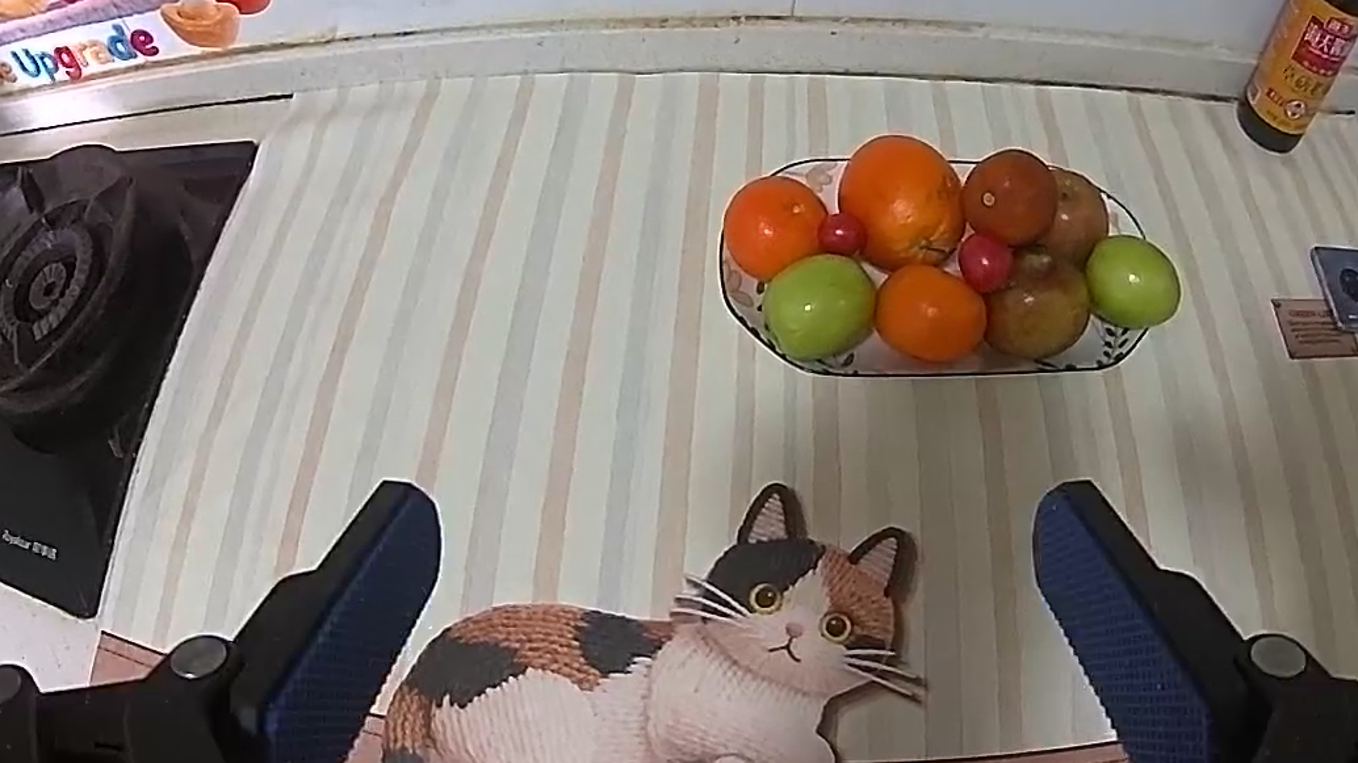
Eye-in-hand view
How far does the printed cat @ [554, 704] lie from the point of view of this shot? It's roughly 0.354 m from the lens.
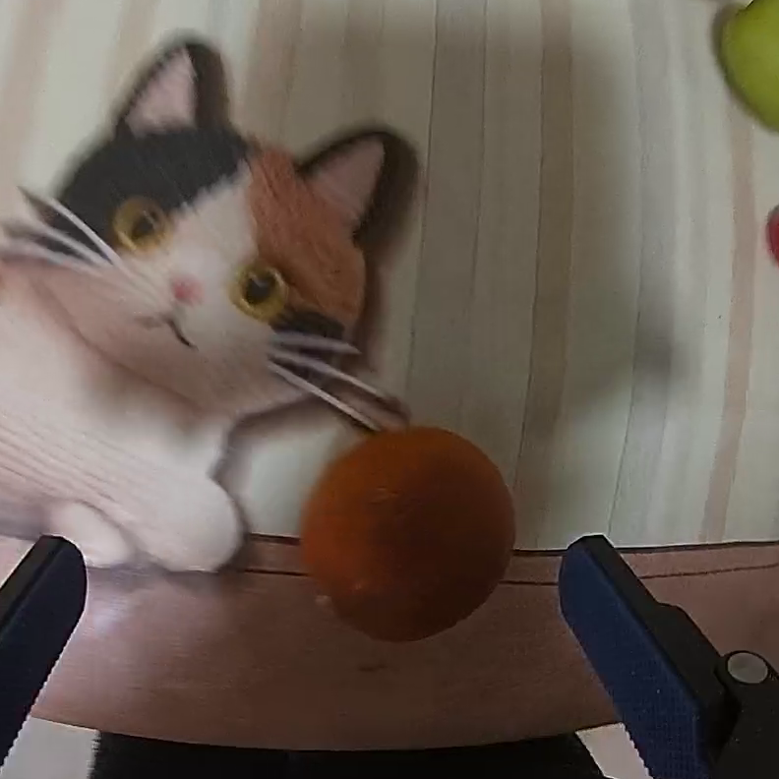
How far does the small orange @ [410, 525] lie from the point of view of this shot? It's roughly 0.132 m from the lens.
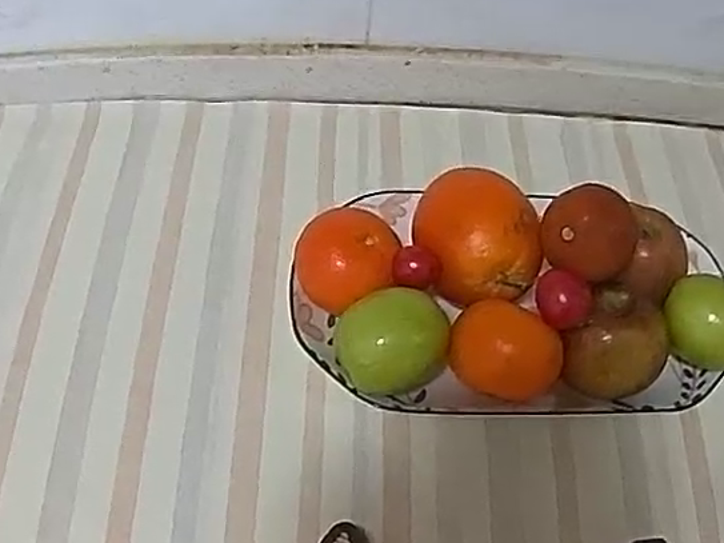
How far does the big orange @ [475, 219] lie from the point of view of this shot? It's roughly 0.436 m from the lens.
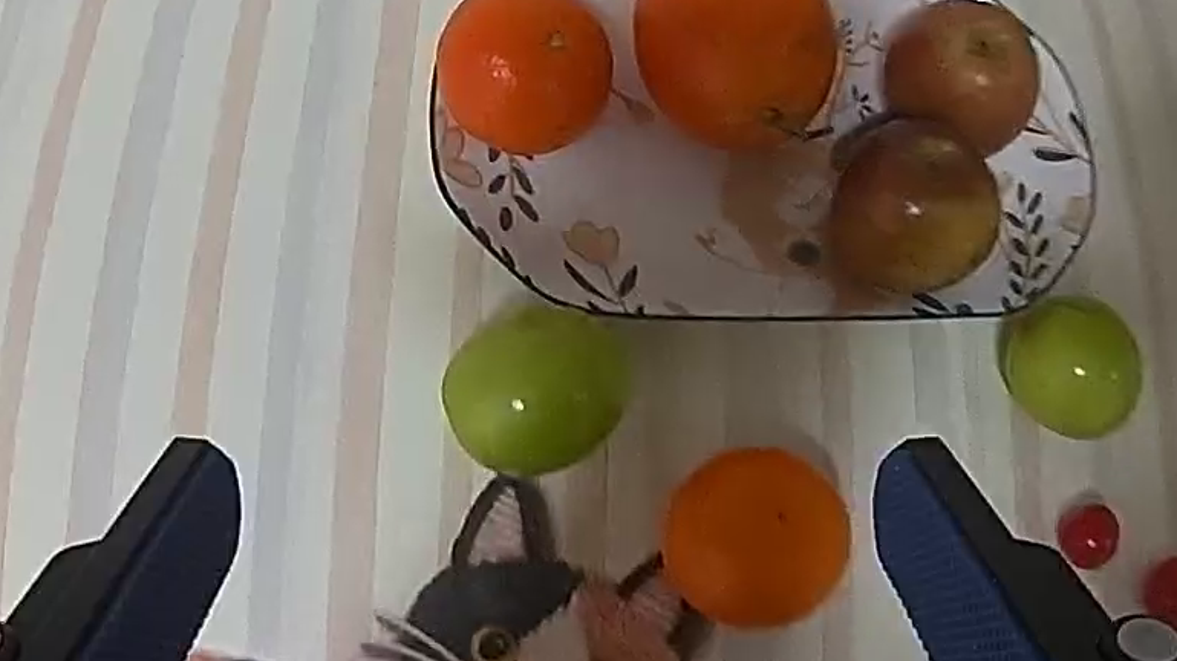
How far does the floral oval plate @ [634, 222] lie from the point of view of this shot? It's roughly 0.353 m from the lens.
